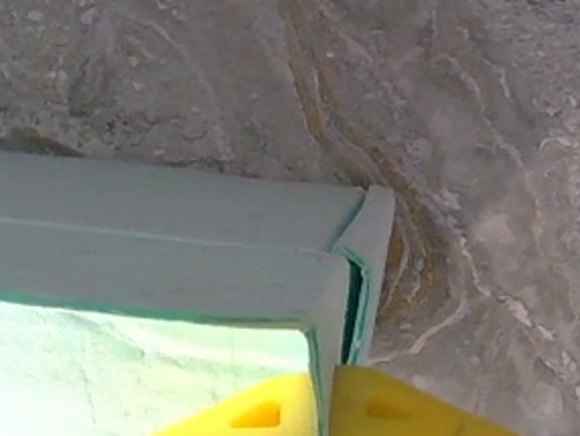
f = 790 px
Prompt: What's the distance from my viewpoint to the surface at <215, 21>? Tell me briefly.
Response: The estimated depth of the surface at <215, 21> from the camera is 21.1 centimeters.

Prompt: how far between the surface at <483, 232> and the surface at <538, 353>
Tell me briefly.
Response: The straight-line distance between the surface at <483, 232> and the surface at <538, 353> is 3.4 centimeters.

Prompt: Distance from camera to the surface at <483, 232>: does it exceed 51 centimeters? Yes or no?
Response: No

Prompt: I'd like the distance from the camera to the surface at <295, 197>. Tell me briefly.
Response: Looking through the camera, the surface at <295, 197> is about 19.1 centimeters away.

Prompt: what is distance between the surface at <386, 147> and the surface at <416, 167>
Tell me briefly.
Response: As the crow flies, the surface at <386, 147> to the surface at <416, 167> is 1.0 centimeters.

